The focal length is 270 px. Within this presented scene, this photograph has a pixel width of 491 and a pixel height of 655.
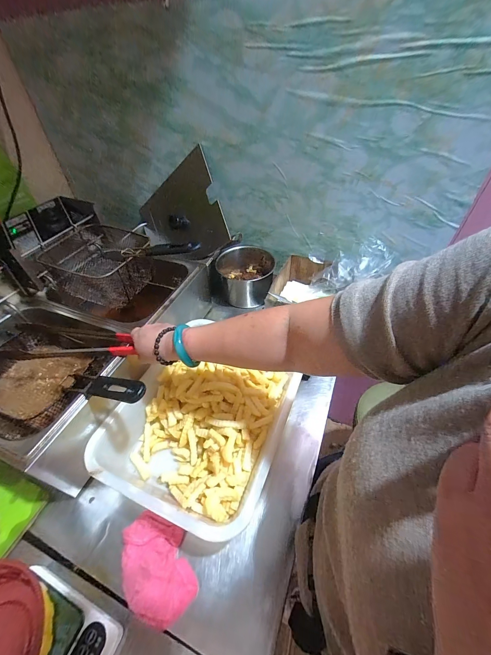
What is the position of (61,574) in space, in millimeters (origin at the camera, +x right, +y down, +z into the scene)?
(-278, 373, 395)

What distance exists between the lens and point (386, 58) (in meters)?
0.493

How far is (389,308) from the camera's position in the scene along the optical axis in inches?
9.14

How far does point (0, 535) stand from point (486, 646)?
62.8cm

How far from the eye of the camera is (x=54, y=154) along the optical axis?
890 mm

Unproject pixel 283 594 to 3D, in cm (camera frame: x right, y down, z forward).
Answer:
(5.5, 39.2, 39.0)

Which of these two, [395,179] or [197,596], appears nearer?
[197,596]

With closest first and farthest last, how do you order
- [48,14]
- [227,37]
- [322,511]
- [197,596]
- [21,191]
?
[322,511]
[197,596]
[227,37]
[48,14]
[21,191]

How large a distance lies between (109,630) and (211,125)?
971 millimetres

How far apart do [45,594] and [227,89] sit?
0.961 m

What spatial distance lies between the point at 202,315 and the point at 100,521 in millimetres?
532

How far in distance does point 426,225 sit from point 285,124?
15.54 inches

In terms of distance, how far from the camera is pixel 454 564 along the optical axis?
0.113 m

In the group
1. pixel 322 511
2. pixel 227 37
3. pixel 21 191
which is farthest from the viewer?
pixel 21 191

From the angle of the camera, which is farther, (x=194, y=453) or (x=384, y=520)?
(x=194, y=453)

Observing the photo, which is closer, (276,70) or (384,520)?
(384,520)

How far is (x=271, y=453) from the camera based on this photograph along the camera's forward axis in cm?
47.0

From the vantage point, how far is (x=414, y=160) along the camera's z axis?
572 mm

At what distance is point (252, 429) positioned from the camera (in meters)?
0.477

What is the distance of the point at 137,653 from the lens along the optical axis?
340 mm

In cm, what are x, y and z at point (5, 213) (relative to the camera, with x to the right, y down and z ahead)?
(-67.8, -32.0, 75.4)

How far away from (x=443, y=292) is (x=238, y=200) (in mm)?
688

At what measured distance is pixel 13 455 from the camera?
373 millimetres
